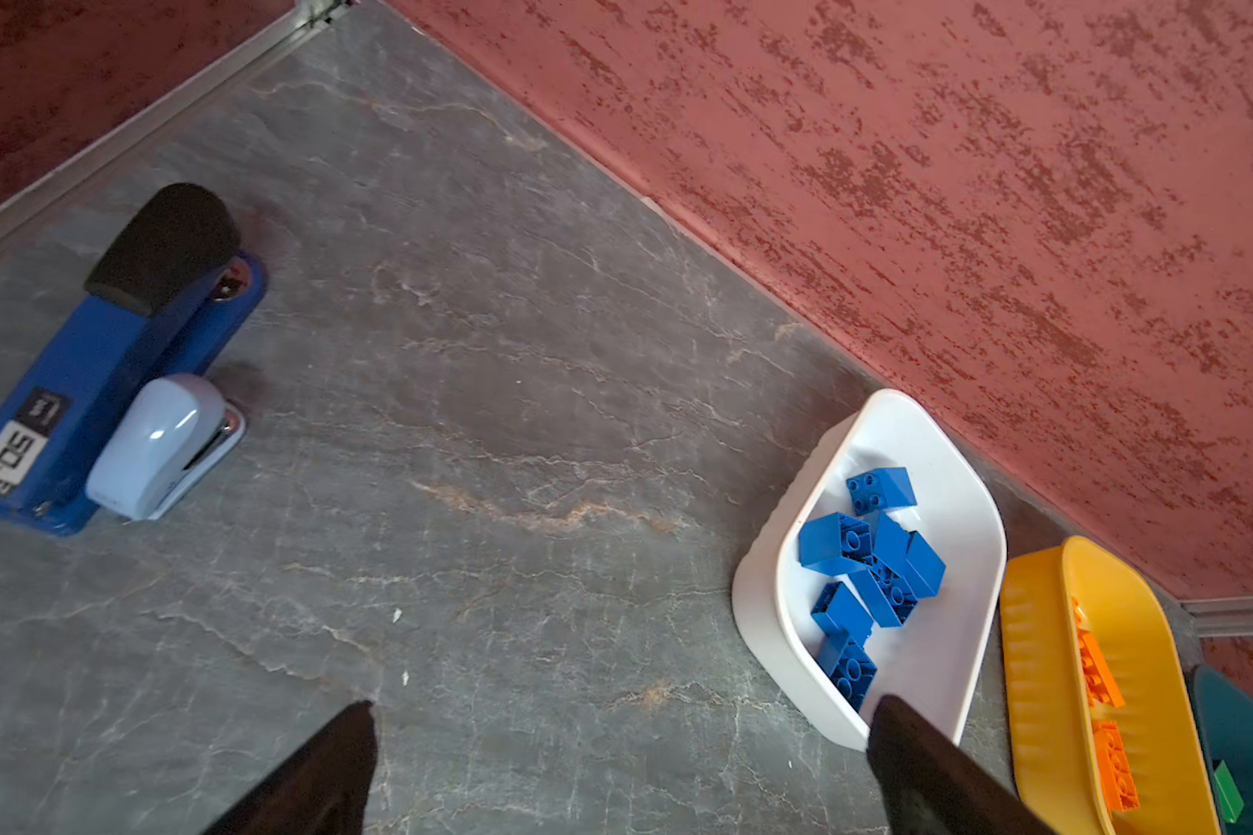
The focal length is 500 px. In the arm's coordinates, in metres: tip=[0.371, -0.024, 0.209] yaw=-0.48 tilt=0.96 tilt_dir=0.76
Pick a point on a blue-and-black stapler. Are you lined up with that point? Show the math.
Blue-and-black stapler: at (112, 424)
Where the gripper would land, going straight down: (451, 701)
Offset right in the picture ≈ -0.158 m
Offset up in the picture ≈ 0.104 m
Picture right, in the arm's axes = (cos(yaw), sin(yaw)) = (cos(-0.48), sin(-0.48)) = (0.887, -0.462)
Picture up, in the arm's axes = (-sin(yaw), cos(yaw)) = (0.462, 0.887)
Move = offset right × picture right + offset up × picture up = -0.158 × (0.887, -0.462) + 0.104 × (0.462, 0.887) = (-0.092, 0.165) m
Goal = tip + move = (0.371, -0.024) + (-0.092, 0.165) = (0.279, 0.141) m
Length of the move = √((-0.092)² + 0.165²) = 0.189 m
Lined up (within 0.02 m)? 0.189 ≥ 0.02, so no
